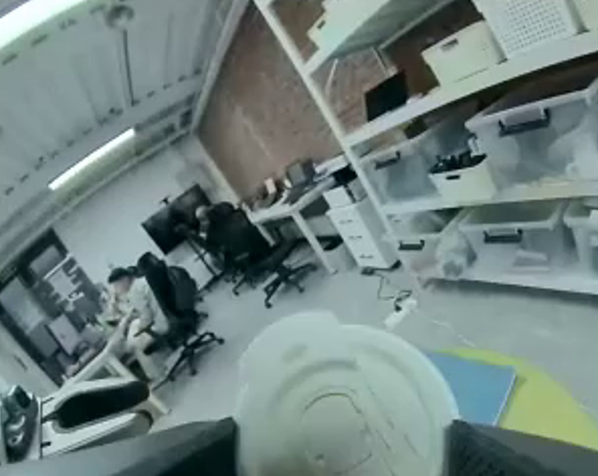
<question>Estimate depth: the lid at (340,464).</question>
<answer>0.08m</answer>
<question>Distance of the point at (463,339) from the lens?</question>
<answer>1.29m</answer>
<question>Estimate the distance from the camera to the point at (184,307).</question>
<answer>3.02m</answer>
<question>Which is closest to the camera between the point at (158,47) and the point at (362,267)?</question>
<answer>The point at (362,267)</answer>
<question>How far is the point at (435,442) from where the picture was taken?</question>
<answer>0.08m</answer>
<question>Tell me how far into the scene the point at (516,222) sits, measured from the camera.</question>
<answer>1.04m</answer>
